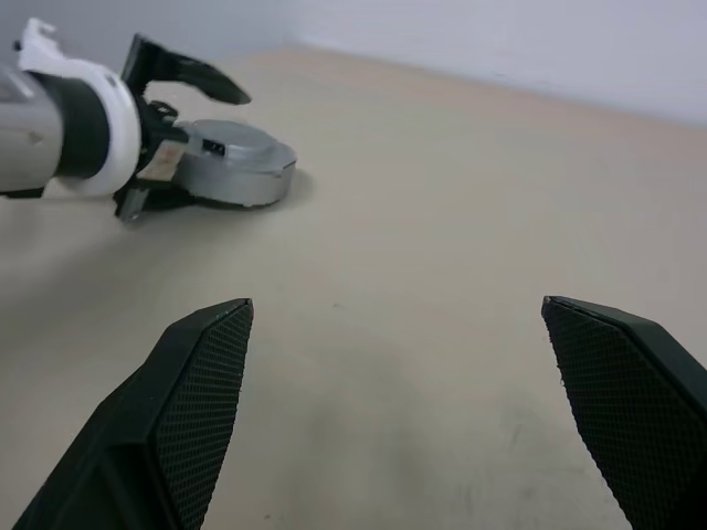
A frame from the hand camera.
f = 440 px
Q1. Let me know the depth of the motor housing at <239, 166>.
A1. The camera is 27.4 cm from the motor housing at <239, 166>.

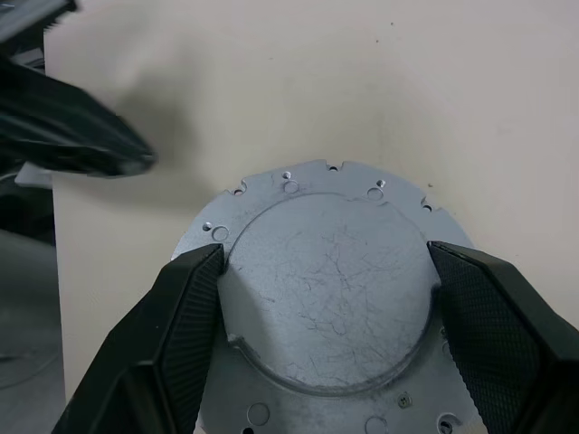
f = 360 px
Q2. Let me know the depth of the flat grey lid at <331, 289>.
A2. The camera is 9.1 cm from the flat grey lid at <331, 289>.

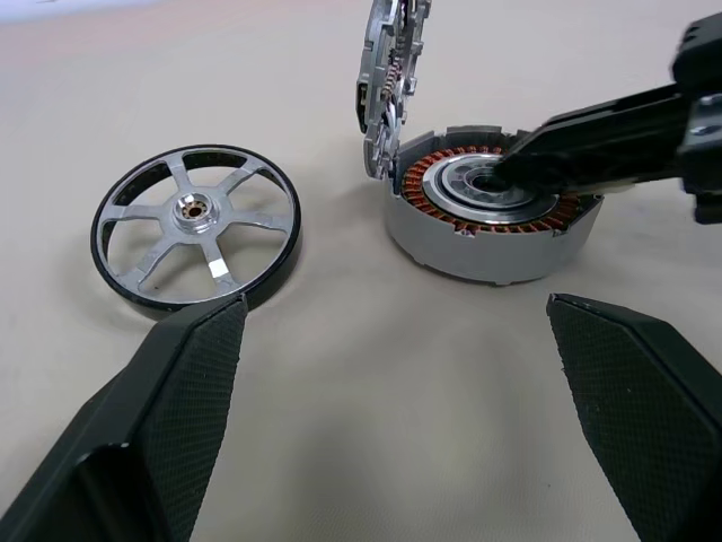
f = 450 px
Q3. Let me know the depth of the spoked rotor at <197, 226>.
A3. The camera is 17.7 cm from the spoked rotor at <197, 226>.

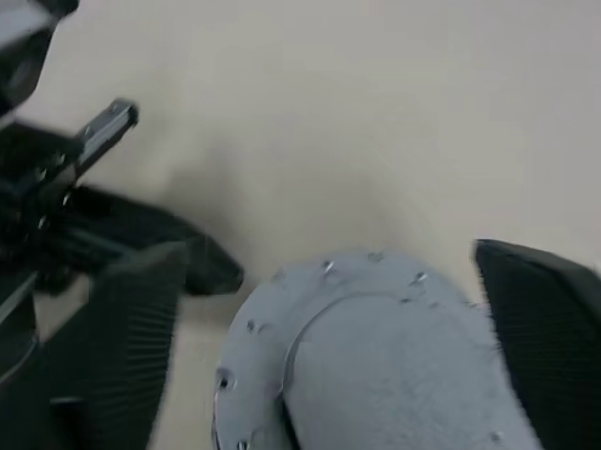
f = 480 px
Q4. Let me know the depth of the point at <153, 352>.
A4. The camera is 8.1 cm from the point at <153, 352>.

